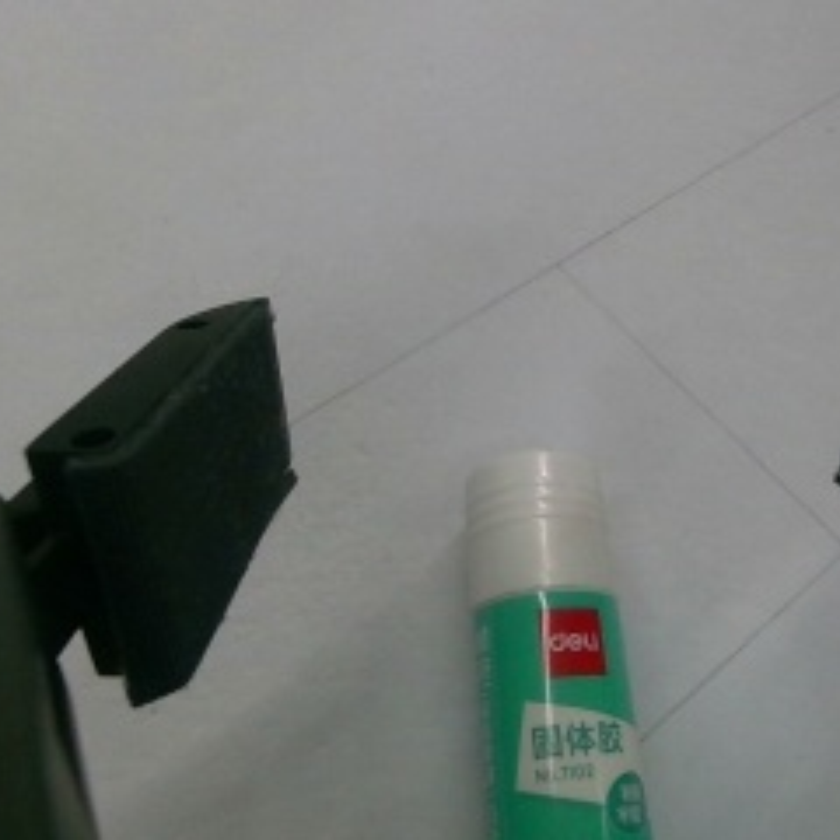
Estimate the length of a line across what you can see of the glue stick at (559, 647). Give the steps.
Real size ≈ 2.2 cm
Edges: (482, 654), (622, 642)
Apparent size = √((622 − 482)² + (654 − 642)²) = 141 px
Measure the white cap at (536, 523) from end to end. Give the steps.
Real size ≈ 2.3 cm
Edges: (466, 531), (602, 517)
Apparent size = √((602 − 466)² + (531 − 517)²) = 137 px
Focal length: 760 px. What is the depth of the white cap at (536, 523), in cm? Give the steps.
Depth = focal length × real size / apparent size = 760 × 2.3 / 137 = 12.8 cm
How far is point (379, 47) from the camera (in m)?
0.22
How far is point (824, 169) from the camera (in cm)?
20.5
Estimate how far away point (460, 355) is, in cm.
17.1
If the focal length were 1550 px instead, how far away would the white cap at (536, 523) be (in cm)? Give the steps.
Depth = focal length × real size / apparent size = 1550 × 2.3 / 137 = 26.0 cm
